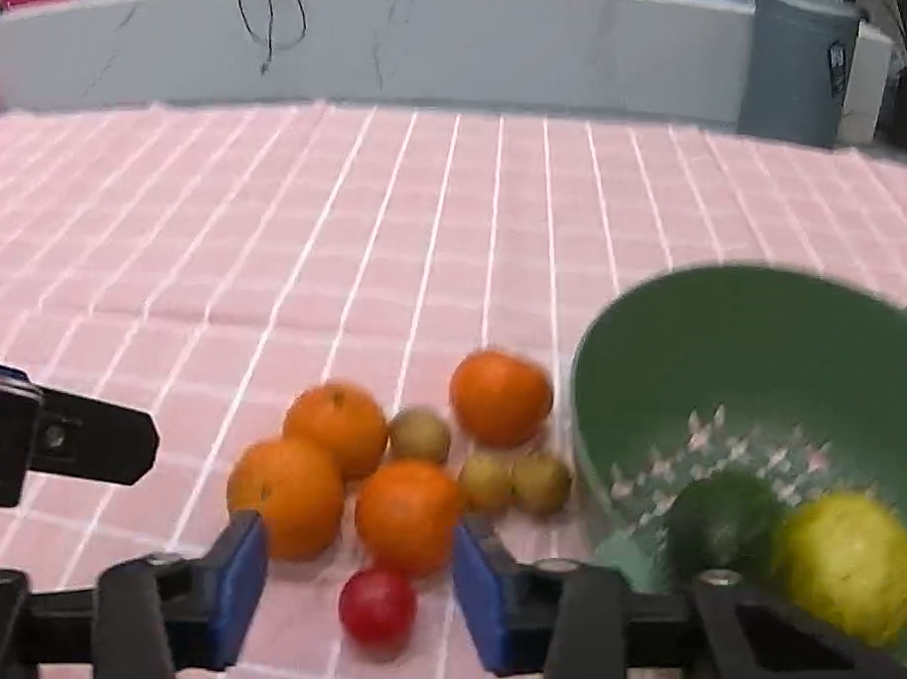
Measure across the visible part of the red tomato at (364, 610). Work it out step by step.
Physical span ~ 2.8 cm
Opposite edges: (337, 604), (415, 621)
Span in the image = sqrt((415 - 337)**2 + (621 - 604)**2) = 80 px
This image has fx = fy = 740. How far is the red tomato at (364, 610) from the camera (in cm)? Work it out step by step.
Depth = focal length * physical span / span in the image = 740 * 2.8 / 80 = 25.9 cm
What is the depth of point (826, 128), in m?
1.385
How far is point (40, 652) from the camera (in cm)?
8.7
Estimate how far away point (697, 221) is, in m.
0.485
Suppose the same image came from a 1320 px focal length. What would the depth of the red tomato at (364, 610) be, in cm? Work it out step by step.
Depth = focal length * physical span / span in the image = 1320 * 2.8 / 80 = 46.2 cm
